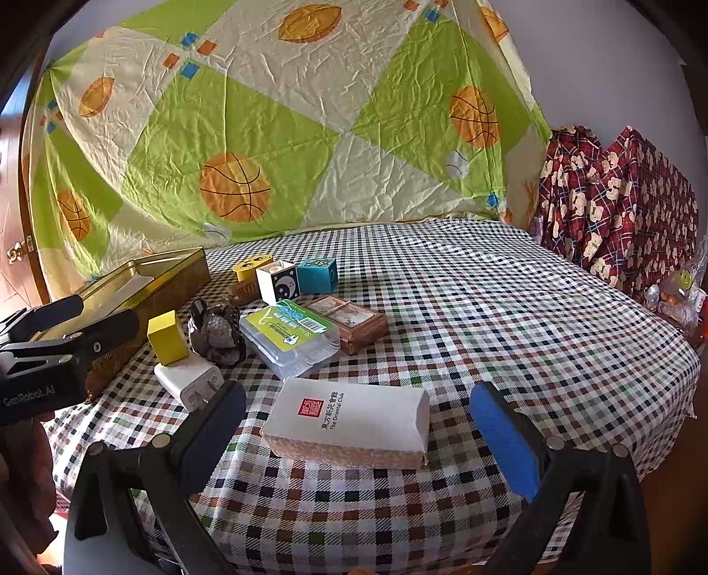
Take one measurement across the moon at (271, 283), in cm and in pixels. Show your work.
True size ≈ 4.1 cm
Endpoints: (258, 286), (297, 278)
Size in pixels = √((297 − 258)² + (286 − 278)²) = 40 px
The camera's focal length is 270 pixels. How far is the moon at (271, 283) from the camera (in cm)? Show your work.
Distance from the camera = focal length × true size / size in pixels = 270 × 4.1 / 40 = 27.7 cm
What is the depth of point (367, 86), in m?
0.422
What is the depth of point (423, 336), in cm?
21.3
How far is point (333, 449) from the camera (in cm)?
10.8
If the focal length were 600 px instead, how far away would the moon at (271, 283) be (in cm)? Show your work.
Distance from the camera = focal length × true size / size in pixels = 600 × 4.1 / 40 = 61.5 cm
